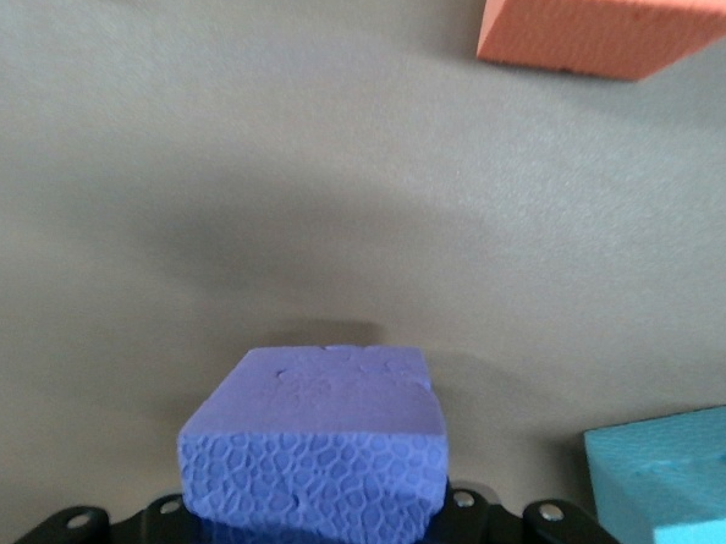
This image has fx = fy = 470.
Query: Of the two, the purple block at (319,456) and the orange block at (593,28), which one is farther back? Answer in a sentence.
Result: Of the purple block at (319,456) and the orange block at (593,28), the more distant from the viewpoint is the orange block.
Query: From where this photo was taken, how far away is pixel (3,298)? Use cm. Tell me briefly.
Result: Pixel (3,298) appears at a camera distance of 20.3 centimeters.
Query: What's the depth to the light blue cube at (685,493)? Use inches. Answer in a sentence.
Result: The light blue cube at (685,493) lies at roughly 5.6 inches from the camera.
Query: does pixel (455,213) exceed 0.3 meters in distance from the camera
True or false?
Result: False.
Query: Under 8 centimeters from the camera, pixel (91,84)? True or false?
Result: False.
